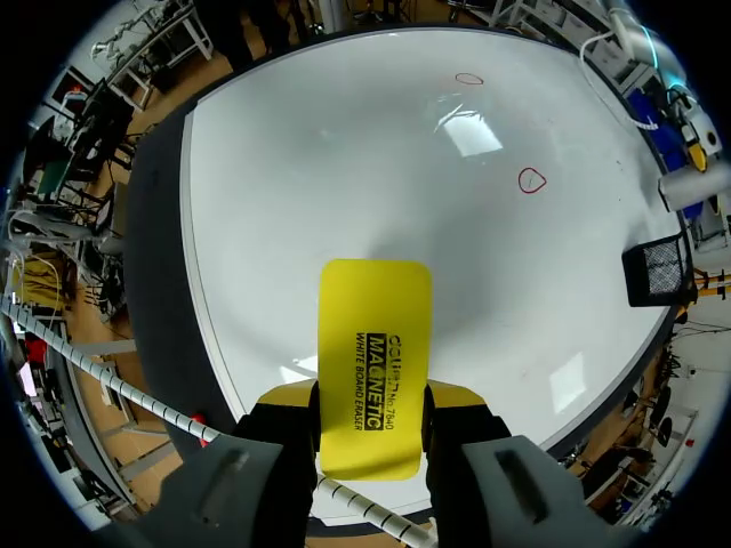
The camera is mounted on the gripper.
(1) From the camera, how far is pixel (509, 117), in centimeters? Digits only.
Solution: 19.3
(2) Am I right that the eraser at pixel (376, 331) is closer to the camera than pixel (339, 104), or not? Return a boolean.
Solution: True
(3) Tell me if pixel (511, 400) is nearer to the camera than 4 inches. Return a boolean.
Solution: False
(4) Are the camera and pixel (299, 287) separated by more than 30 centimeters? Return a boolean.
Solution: False
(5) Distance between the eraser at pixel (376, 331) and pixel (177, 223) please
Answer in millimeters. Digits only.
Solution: 253
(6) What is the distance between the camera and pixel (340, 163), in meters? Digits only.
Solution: 0.192
